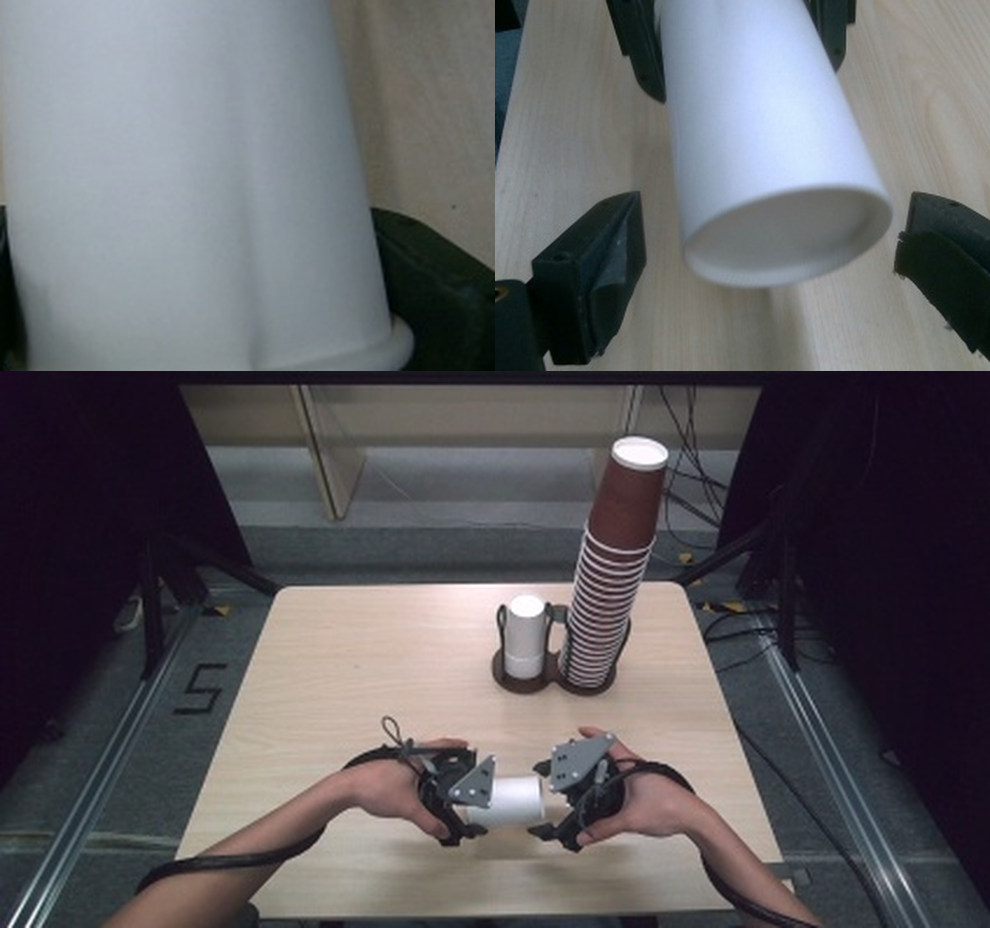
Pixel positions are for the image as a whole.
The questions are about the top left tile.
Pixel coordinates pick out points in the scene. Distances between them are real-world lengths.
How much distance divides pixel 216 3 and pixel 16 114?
3.0 centimetres

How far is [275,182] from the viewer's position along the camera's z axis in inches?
2.58

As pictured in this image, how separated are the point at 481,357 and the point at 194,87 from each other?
0.149 feet

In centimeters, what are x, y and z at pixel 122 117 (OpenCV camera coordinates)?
(-1.5, -0.8, 6.3)

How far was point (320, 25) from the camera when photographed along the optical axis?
0.247 ft

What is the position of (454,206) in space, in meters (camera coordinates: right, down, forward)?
(0.052, 0.006, 0.152)

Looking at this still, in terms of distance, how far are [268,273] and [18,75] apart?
1.63 inches

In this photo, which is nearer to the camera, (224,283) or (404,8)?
(224,283)

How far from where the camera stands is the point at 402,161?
6.11 inches

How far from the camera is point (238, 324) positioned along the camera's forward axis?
61 mm

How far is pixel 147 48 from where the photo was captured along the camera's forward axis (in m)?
0.063

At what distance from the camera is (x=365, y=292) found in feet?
0.232

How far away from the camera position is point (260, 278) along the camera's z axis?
0.063m

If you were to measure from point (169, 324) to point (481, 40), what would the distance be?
13.6 cm

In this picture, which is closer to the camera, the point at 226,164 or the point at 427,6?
the point at 226,164

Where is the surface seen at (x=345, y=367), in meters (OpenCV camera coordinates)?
(0.011, 0.021, 0.065)

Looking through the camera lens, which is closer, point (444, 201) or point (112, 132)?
point (112, 132)

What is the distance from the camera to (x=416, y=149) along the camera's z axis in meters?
0.156

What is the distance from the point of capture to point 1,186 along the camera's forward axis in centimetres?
15.7

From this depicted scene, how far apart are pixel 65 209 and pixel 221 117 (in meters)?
0.022
